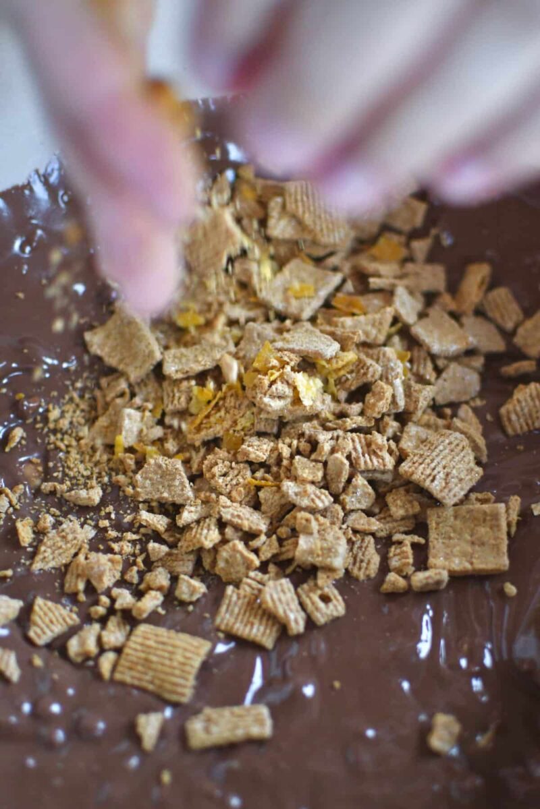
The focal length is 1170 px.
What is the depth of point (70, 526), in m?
0.311
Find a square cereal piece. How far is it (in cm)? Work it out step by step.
Position in the image: (162, 662)
Endpoints: (119, 659), (201, 664)
Apparent size = sqrt((201 - 119)**2 + (664 - 659)**2) = 82 px
Physical size ~ 2.0 cm
Depth = focal length * physical size / apparent size = 1170 * 2.0 / 82 = 28.5 cm
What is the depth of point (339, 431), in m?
0.318
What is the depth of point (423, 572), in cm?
30.0
